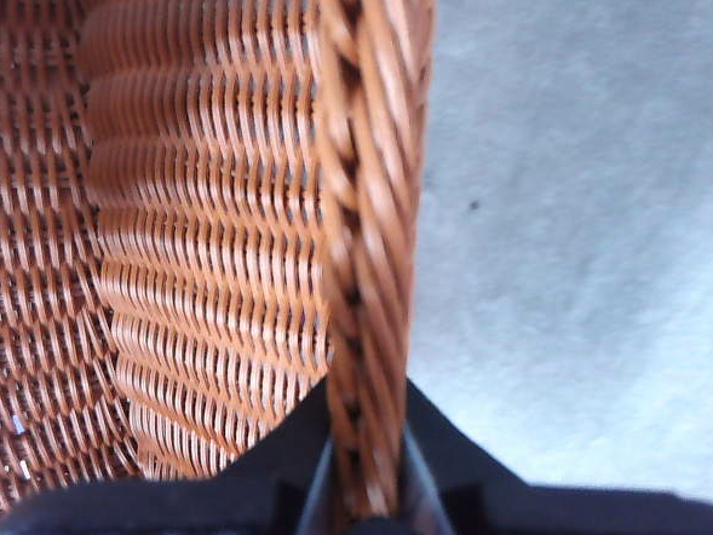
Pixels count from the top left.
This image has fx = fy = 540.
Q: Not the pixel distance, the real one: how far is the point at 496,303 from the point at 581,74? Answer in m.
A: 0.110 m
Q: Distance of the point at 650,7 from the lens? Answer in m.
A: 0.219 m
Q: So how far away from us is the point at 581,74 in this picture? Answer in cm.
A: 23.3 cm
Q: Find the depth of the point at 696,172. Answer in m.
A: 0.228 m
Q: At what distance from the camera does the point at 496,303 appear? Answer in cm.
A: 26.8 cm
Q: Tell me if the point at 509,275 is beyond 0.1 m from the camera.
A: yep
